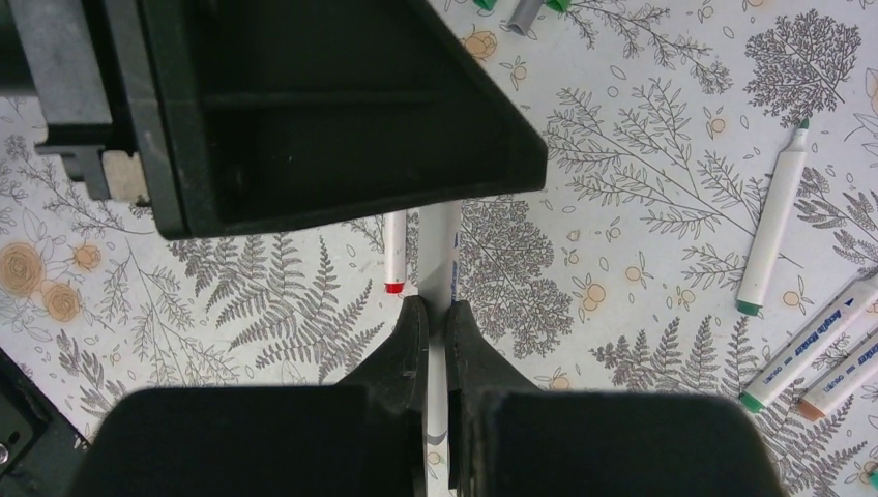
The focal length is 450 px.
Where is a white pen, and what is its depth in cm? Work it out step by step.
Location: (791, 161)
Edge pixels: (746, 314), (803, 120)
Size in pixels = √((803 - 746)² + (314 - 120)²) = 202 px
Real size ≈ 11.1 cm
Distance = focal length × real size / size in pixels = 450 × 11.1 / 202 = 24.7 cm
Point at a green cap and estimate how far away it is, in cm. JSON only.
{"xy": [748, 308], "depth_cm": 24.8}
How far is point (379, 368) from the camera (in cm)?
8.7
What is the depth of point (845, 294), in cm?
24.6
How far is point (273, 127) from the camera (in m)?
0.089
